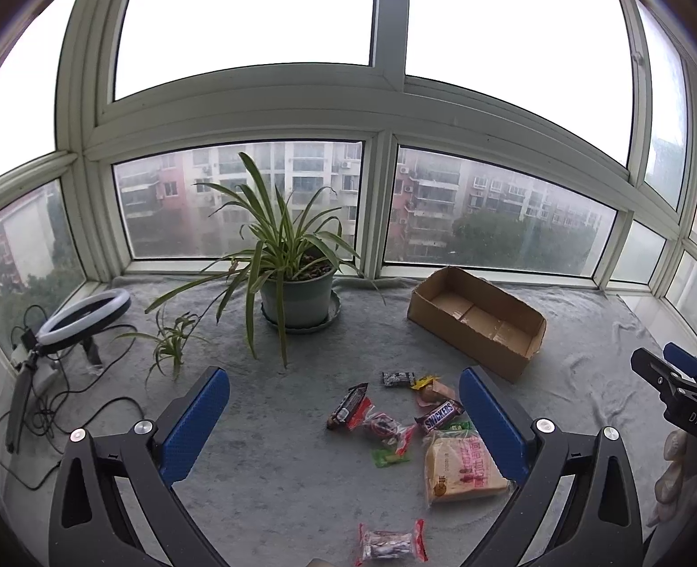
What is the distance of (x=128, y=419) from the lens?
0.268m

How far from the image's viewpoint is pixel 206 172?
506 millimetres

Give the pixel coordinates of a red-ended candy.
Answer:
(391,541)

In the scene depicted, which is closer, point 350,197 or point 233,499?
point 233,499

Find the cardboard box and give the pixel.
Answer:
[477,324]

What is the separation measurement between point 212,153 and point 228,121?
0.112 meters

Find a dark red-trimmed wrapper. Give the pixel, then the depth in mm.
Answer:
[348,405], 326 mm

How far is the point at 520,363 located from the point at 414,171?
0.426 metres

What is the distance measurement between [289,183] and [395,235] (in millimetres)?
263

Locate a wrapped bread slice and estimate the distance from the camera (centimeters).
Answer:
(462,469), 24.1 centimeters

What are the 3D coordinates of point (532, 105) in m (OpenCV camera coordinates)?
(0.440, -0.426, 0.438)

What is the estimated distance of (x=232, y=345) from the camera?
43.1 centimetres

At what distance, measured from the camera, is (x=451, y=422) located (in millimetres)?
334

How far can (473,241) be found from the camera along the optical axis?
63.4cm

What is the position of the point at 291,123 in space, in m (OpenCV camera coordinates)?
(-0.099, -0.283, 0.416)

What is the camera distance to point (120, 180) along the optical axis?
1.576 feet

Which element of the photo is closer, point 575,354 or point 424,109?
point 424,109

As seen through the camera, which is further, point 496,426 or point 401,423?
point 401,423

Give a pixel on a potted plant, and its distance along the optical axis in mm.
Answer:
[297,287], 405 mm

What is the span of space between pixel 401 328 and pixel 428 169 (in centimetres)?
33.6

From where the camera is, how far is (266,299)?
0.450 meters

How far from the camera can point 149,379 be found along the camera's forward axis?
13.34 inches
